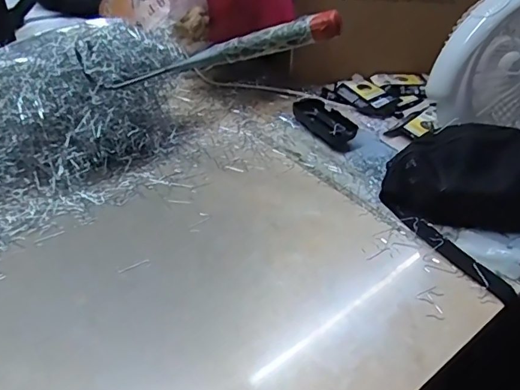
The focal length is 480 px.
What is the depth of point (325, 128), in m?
0.716
